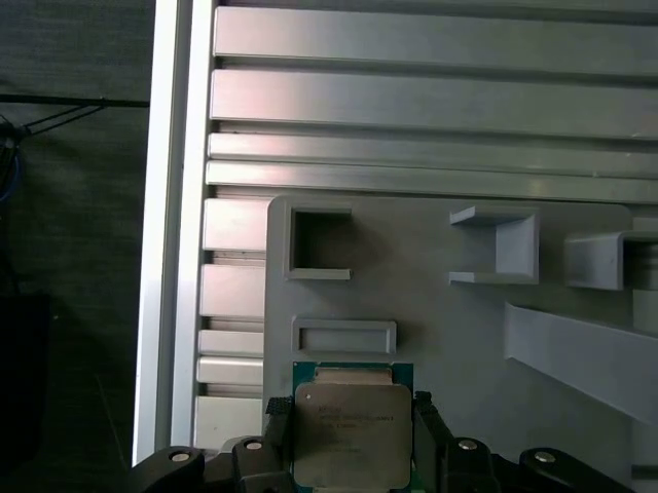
Input: How far away does the cpu @ x=352, y=432 sit from the point where this was shot? Reply in plain English.
Output: The cpu @ x=352, y=432 appears at a camera distance of 14.6 cm.
Input: distance from camera to point x=272, y=327? Reply in plain English.
Output: Point x=272, y=327 is at a depth of 23.9 cm.
Input: How far from the camera would you say point x=551, y=141 is? Reply in plain English.
Output: The camera depth at point x=551, y=141 is 25.0 cm.
Input: How far apart are the cpu @ x=352, y=432 and point x=524, y=265 in real space, point to point? Reply in plain English.
Output: The Euclidean distance from the cpu @ x=352, y=432 to point x=524, y=265 measures 12.3 cm.
Input: Calculate the distance from point x=217, y=42 to point x=272, y=327. Reply in plain English.
Output: The Euclidean distance from point x=217, y=42 to point x=272, y=327 measures 17.8 cm.
Input: How far is point x=524, y=265 from where the picture was taken? Reply in plain English.
Output: Point x=524, y=265 sits 20.6 cm from the camera.
Input: Determine the distance from point x=41, y=113 to point x=551, y=141. Reply in plain English.
Output: The actual distance between point x=41, y=113 and point x=551, y=141 is close to 122.1 cm.
Input: What is the range offset of point x=248, y=247 behind point x=428, y=414? Reply in plain English.
Output: Point x=248, y=247 is more remote from the camera than point x=428, y=414 by 10.8 cm.
